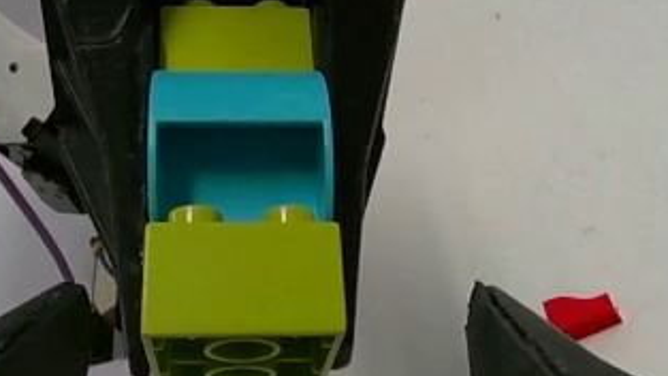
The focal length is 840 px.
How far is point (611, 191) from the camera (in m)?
0.453
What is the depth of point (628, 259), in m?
0.425
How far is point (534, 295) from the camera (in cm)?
44.3
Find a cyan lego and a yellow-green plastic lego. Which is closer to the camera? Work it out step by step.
Cyan lego: pixel (240, 142), depth ≈ 15.0 cm
Yellow-green plastic lego: pixel (244, 312), depth ≈ 12.9 cm
Comparison: 12.9 < 15.0
Closer: yellow-green plastic lego
